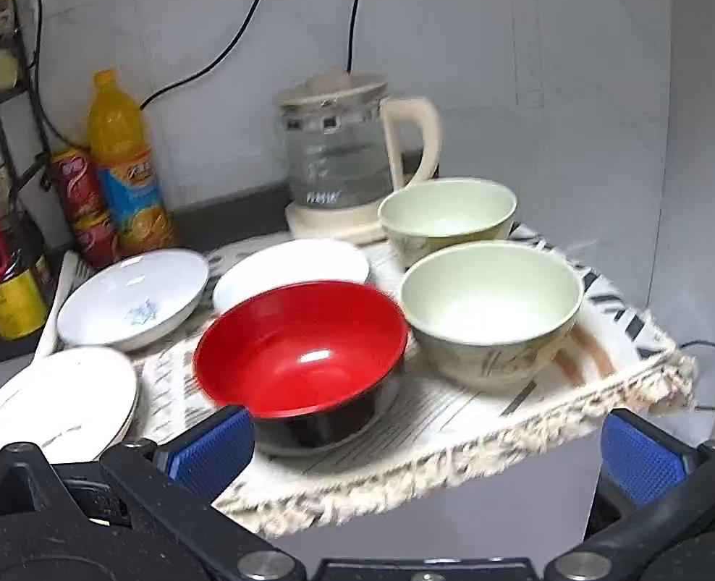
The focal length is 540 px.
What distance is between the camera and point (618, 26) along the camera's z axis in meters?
0.857

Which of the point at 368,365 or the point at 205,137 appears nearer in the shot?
the point at 368,365

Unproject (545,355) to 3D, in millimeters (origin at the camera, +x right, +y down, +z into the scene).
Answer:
(146, 52, 402)

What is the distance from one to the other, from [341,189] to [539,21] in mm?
502

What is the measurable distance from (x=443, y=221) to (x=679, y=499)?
1.986 ft

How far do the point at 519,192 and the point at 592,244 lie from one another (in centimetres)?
25.3

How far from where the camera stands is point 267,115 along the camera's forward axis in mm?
783

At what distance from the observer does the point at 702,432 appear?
913 mm

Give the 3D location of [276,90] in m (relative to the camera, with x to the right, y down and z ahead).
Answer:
(-0.128, -0.298, 0.768)

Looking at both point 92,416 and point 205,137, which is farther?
point 205,137

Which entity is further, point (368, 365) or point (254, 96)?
point (254, 96)

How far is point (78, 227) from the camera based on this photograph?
707 millimetres

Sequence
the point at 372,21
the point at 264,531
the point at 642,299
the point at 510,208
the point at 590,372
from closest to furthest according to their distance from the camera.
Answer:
1. the point at 264,531
2. the point at 590,372
3. the point at 510,208
4. the point at 372,21
5. the point at 642,299

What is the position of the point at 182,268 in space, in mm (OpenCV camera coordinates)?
(-228, -28, 671)

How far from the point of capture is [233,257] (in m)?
0.724

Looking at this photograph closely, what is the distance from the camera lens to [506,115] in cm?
89.1

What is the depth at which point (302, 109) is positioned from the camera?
625 mm

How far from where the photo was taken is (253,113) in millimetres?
776

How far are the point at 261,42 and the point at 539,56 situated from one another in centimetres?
48.3

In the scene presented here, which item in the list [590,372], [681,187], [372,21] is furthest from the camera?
[681,187]

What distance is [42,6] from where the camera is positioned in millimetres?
559

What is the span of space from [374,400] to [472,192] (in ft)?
1.176

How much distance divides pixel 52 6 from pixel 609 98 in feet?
3.273
